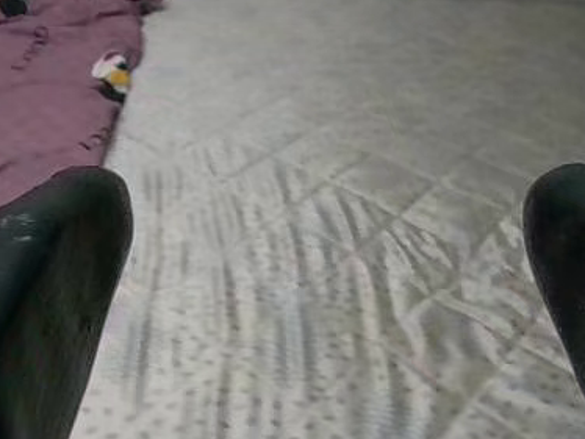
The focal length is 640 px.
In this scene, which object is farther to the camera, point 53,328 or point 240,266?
point 240,266

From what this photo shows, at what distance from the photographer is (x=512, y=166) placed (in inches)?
32.92

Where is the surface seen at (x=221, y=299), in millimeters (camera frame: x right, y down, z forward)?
(-68, 75, 619)

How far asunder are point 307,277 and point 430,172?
10.15 inches

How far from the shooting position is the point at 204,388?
0.541 metres

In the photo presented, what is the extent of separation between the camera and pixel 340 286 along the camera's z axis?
643 millimetres

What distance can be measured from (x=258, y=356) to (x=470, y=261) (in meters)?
0.258

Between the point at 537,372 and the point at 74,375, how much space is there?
55.8 cm

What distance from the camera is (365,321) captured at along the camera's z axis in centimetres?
61.0

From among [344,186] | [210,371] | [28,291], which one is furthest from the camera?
[344,186]

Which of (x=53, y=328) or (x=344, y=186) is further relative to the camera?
(x=344, y=186)

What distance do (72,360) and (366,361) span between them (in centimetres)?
50.9

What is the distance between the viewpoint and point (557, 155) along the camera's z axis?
2.842 ft

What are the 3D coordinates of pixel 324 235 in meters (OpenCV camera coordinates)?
(0.035, 0.016, 0.701)

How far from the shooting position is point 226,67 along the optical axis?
3.296 feet

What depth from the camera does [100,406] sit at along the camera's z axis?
0.521 meters

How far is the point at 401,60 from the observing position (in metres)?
1.079

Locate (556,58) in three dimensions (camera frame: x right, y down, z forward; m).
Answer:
(0.477, -0.292, 1.136)

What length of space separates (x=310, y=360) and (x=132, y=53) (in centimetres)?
62.9

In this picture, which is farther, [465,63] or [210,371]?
[465,63]

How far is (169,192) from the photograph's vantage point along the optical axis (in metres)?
0.744

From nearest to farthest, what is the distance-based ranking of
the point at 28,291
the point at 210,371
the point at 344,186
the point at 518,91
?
1. the point at 28,291
2. the point at 210,371
3. the point at 344,186
4. the point at 518,91

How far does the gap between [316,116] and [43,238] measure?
846 millimetres
